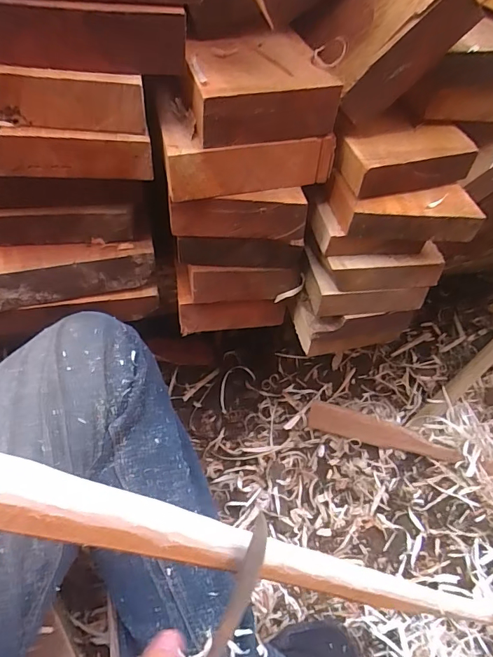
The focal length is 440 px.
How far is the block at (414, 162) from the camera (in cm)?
41.0
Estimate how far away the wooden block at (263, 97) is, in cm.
39.1
